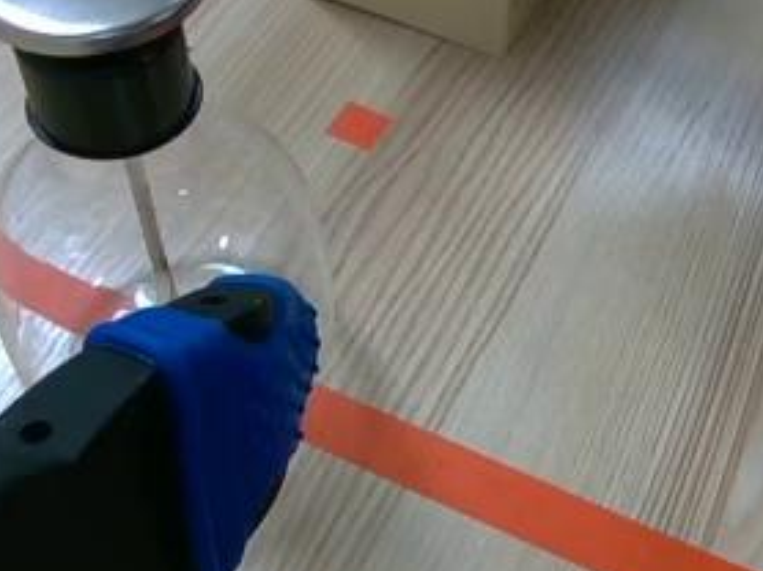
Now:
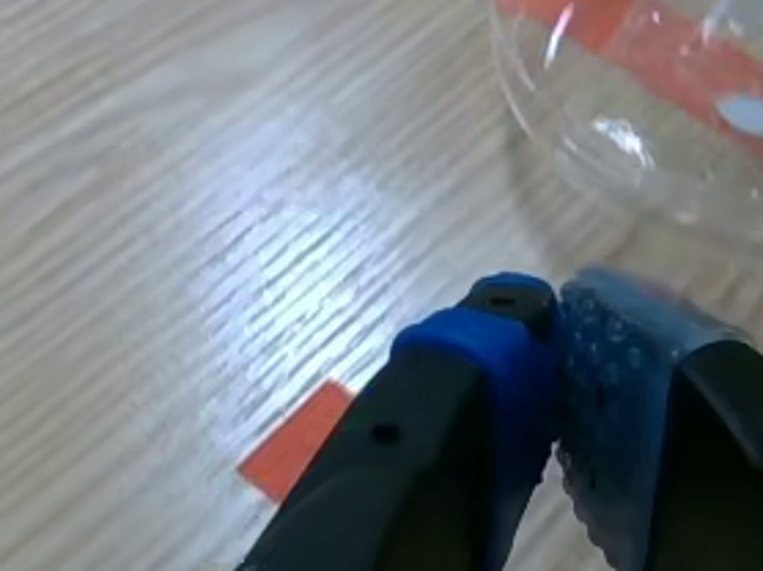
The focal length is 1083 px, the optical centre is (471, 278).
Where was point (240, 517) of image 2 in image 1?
out of view
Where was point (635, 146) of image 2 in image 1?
hidden
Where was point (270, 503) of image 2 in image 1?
out of view
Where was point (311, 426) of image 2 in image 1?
out of view
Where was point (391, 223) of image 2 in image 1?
out of view
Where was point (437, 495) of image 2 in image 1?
on the gripper
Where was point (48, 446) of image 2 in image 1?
out of view
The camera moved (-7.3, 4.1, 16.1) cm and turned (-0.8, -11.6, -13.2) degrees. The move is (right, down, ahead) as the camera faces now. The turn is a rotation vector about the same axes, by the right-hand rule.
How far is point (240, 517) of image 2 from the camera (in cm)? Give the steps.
In image 1: out of view, so can't triangulate
Estimated depth ≈ 15.2 cm
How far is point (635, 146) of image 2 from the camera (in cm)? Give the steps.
In image 1: hidden, so can't triangulate
Estimated depth ≈ 19.1 cm
